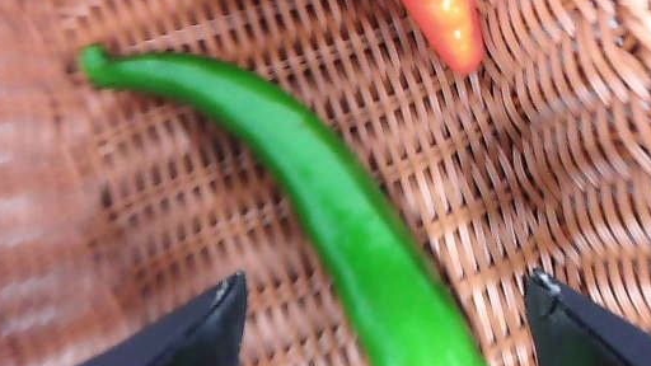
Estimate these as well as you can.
- Which way does the wicker basket at (586, 159) travel if it's shoved outward, away from the photo's middle, right or left?
(1) left
(2) right
- (2)
- If the robot shifts sideways to the camera's right, does it go toward or away from the wicker basket at (586, 159)?
(1) toward
(2) away from
- (1)
